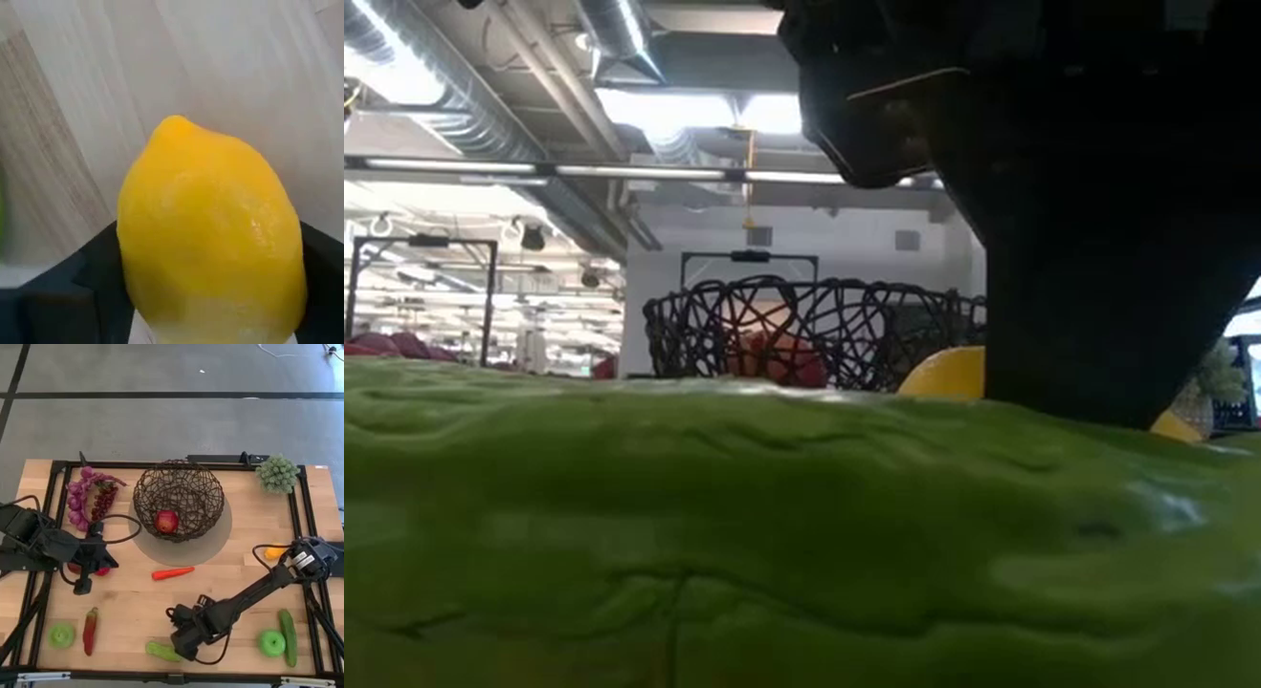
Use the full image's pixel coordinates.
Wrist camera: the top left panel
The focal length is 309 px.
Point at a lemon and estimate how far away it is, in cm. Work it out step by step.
Pixel: (210, 238)
Edges: (116, 229), (300, 229)
Apparent size = 300 − 116 = 184 px
Real size ≈ 4.5 cm
Depth = focal length × real size / apparent size = 309 × 4.5 / 184 = 7.6 cm
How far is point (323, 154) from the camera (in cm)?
10.6
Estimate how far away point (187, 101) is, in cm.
10.8
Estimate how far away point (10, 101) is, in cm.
11.5
